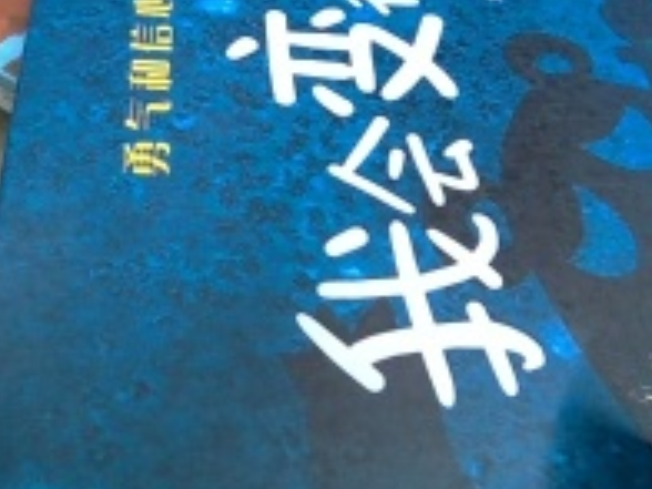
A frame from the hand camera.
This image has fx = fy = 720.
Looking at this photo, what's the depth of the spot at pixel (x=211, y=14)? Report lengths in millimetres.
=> 126 mm
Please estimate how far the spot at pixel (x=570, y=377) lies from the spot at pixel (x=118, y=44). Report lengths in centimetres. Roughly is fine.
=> 8 cm
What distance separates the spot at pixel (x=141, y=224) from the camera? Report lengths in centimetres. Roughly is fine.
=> 10 cm
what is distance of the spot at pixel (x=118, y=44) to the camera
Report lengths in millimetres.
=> 116 mm
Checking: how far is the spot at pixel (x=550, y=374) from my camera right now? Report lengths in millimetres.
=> 94 mm
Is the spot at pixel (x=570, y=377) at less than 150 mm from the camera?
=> yes
